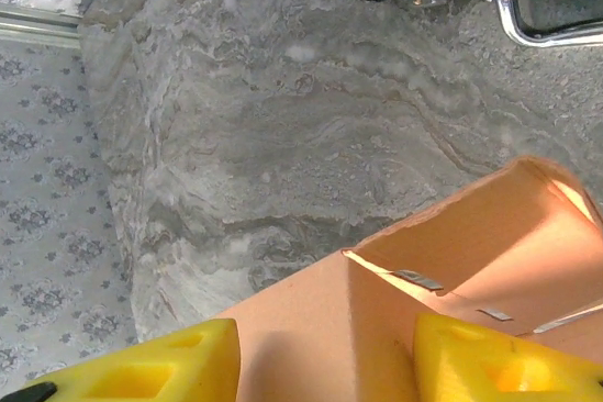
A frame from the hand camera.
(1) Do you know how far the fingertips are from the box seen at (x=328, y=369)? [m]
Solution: 0.009
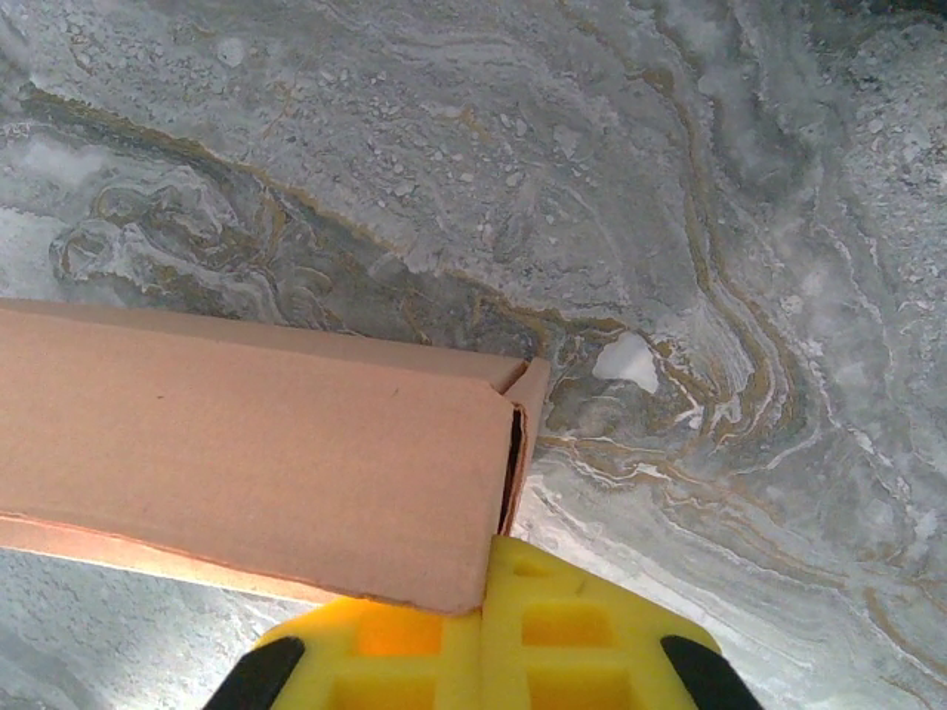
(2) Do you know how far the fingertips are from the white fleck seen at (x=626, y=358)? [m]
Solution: 0.115
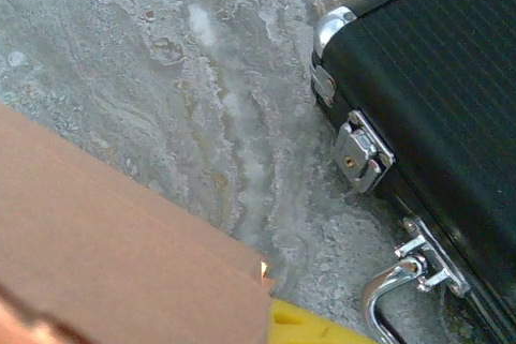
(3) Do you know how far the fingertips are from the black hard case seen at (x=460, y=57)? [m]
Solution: 0.123
